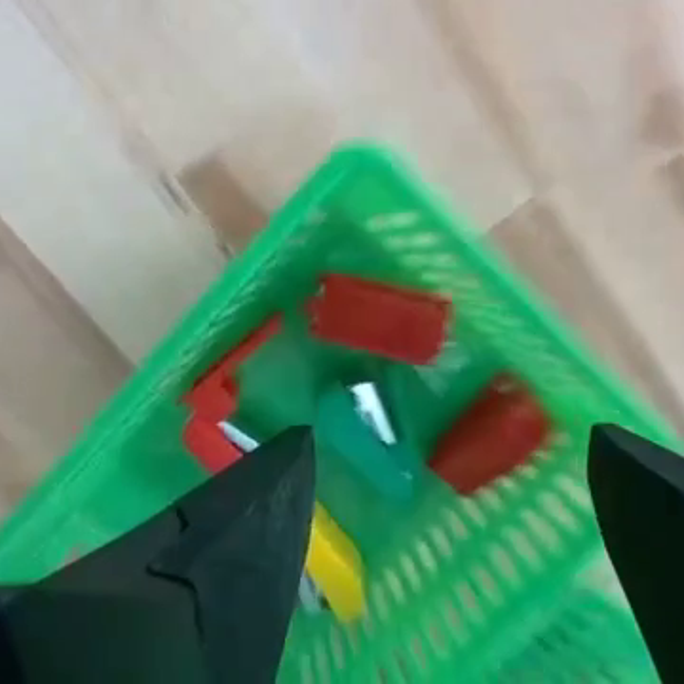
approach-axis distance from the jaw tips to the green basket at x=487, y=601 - 3.4 centimeters
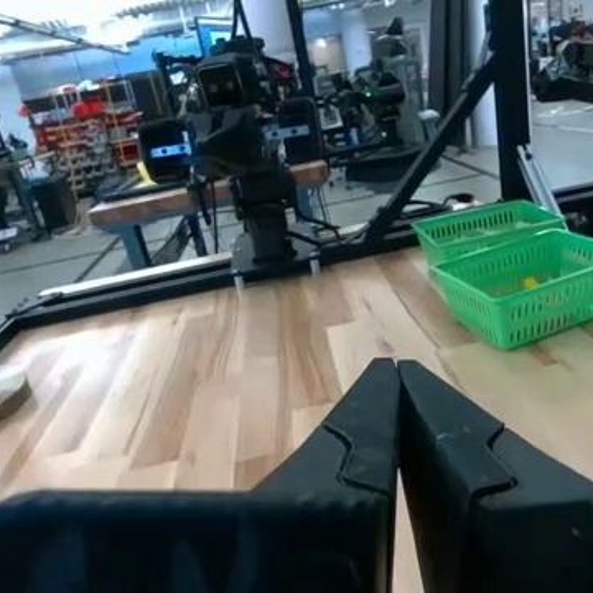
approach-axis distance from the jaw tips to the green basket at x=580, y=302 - 35.2 centimeters
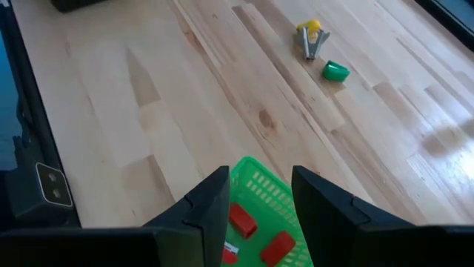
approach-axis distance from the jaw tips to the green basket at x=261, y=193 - 13.7 centimeters
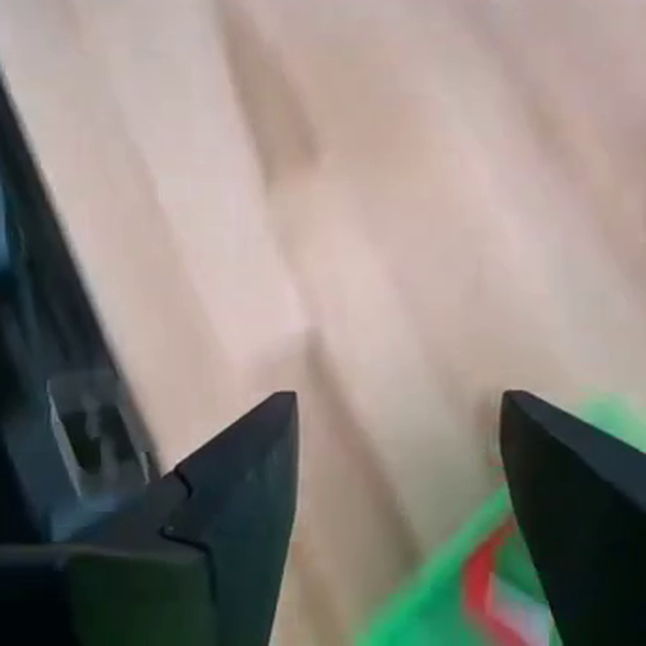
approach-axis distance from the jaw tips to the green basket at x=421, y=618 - 9.1 centimeters
